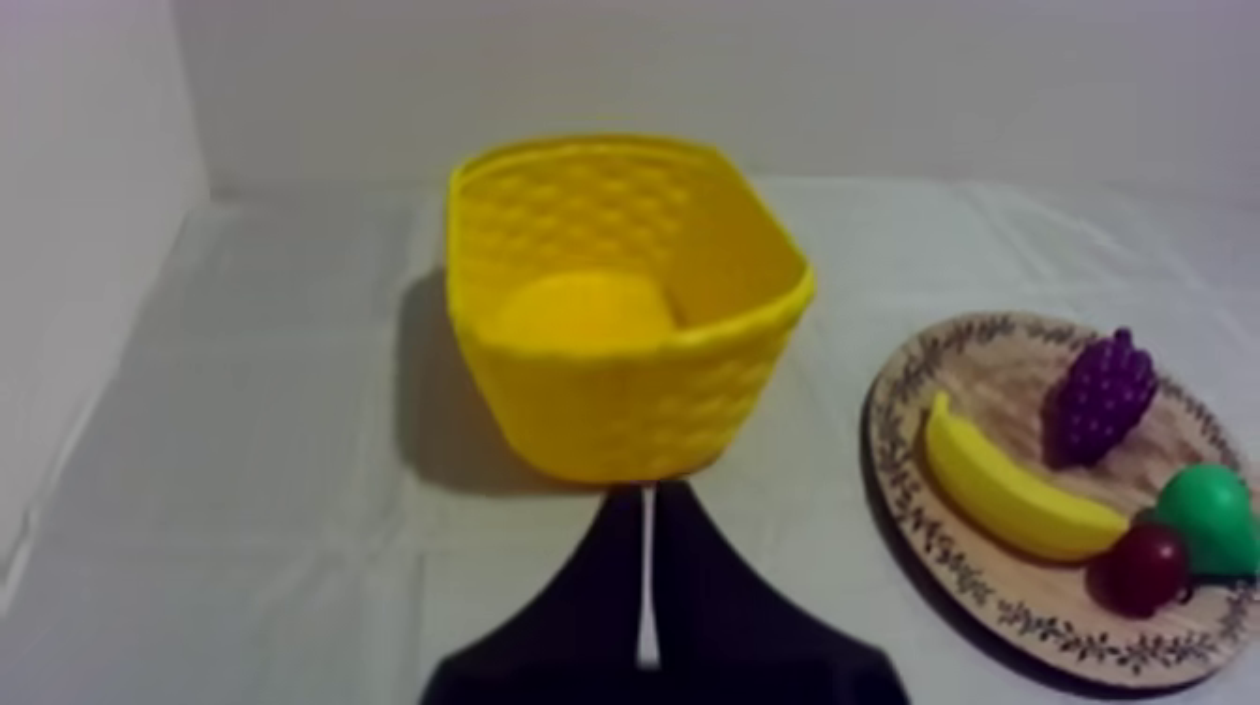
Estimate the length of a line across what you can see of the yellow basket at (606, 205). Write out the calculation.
Physical size ≈ 17.7 cm
Edge pixels: (451, 315), (809, 300)
Size in the image = √((809 - 451)² + (315 - 300)²) = 358 px
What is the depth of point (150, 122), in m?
0.52
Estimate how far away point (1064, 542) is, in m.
0.35
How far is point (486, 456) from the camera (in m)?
0.42
